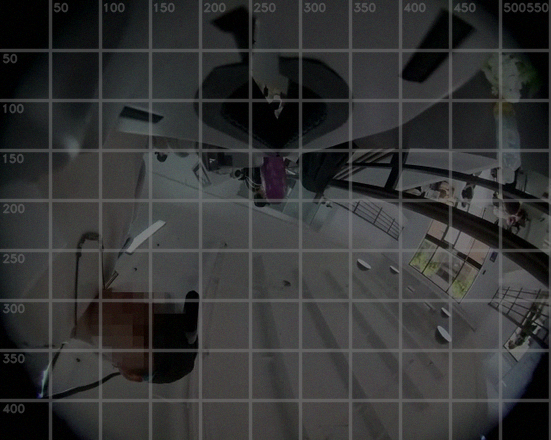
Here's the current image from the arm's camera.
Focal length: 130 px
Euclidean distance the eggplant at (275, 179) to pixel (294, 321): 332 cm
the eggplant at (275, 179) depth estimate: 21 cm
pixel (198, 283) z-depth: 209 cm
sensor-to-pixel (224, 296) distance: 232 cm
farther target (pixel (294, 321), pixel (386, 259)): pixel (386, 259)
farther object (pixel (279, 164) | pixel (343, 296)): pixel (343, 296)
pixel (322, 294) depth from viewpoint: 355 cm
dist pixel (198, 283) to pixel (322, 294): 340 cm
